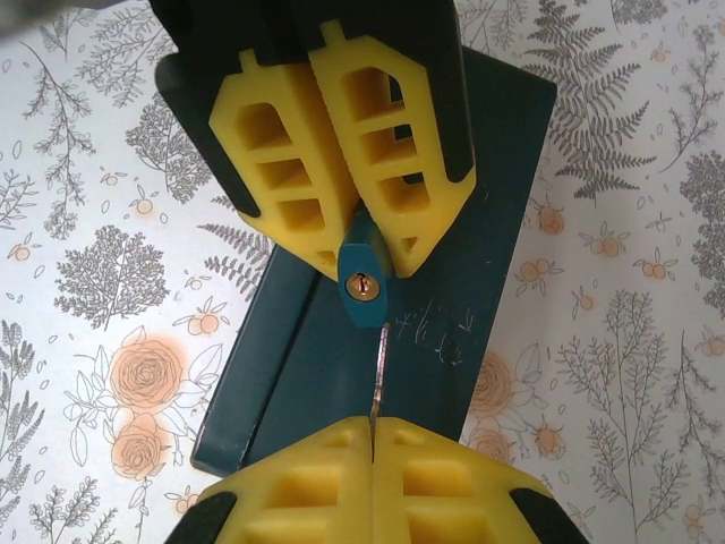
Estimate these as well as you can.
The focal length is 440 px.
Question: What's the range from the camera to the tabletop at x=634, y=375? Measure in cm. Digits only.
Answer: 28.1

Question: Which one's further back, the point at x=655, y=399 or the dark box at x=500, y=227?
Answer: point at x=655, y=399

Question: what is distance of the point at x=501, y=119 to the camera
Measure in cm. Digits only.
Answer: 16.5

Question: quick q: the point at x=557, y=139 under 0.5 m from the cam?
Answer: Yes

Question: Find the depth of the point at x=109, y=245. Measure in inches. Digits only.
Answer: 10.2

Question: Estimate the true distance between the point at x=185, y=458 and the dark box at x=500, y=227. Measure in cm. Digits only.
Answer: 20.9

